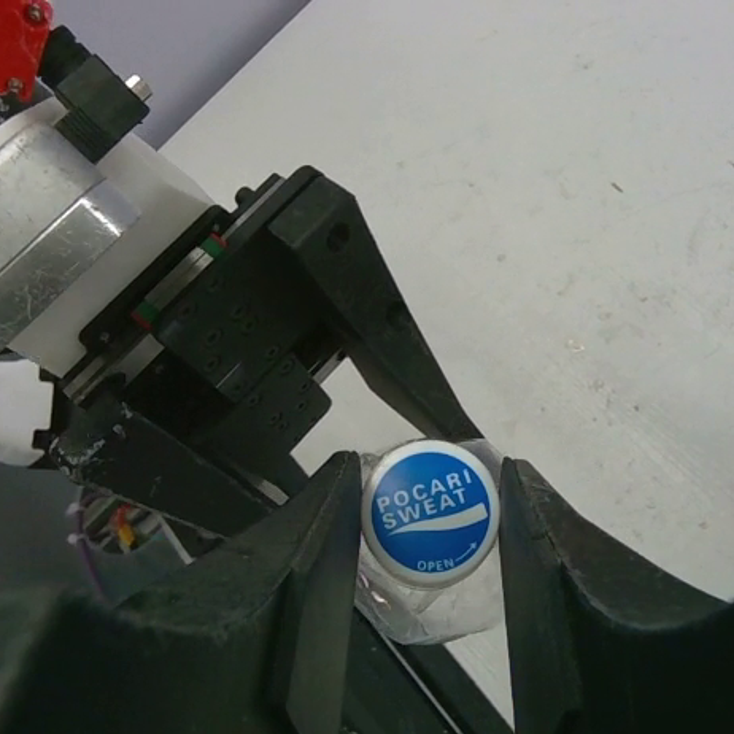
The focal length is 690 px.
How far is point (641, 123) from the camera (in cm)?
57.4
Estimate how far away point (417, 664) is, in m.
0.507
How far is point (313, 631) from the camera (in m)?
0.091
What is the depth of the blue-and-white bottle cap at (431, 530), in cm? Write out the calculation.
Real span: about 2.9 cm
Edges: (431, 440), (431, 587)
Apparent span = 587 - 440 = 147 px
Depth = focal length * real span / apparent span = 690 * 2.9 / 147 = 13.6 cm
